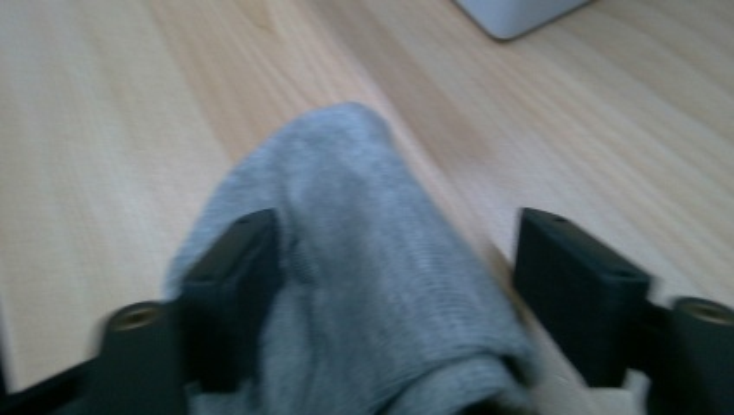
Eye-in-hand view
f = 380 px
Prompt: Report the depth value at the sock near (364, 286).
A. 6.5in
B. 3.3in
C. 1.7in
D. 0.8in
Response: B

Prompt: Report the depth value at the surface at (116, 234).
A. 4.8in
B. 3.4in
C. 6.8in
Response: A

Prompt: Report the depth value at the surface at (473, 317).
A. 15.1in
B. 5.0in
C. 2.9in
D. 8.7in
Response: C

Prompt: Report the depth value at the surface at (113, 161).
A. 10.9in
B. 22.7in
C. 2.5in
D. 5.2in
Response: D

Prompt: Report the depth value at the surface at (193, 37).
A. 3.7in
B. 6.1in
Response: B

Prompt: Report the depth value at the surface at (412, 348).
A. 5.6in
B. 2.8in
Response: B

